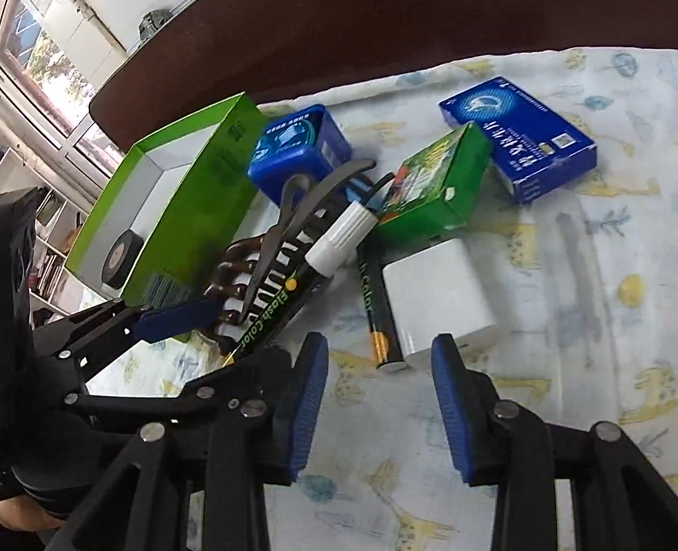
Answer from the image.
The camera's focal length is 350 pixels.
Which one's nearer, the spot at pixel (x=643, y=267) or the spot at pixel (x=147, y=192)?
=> spot at pixel (x=643, y=267)
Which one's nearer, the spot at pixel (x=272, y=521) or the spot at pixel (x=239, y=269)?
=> spot at pixel (x=272, y=521)
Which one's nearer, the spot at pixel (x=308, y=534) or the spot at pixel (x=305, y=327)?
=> spot at pixel (x=308, y=534)
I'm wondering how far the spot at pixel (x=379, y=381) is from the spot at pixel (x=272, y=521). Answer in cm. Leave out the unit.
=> 10.0
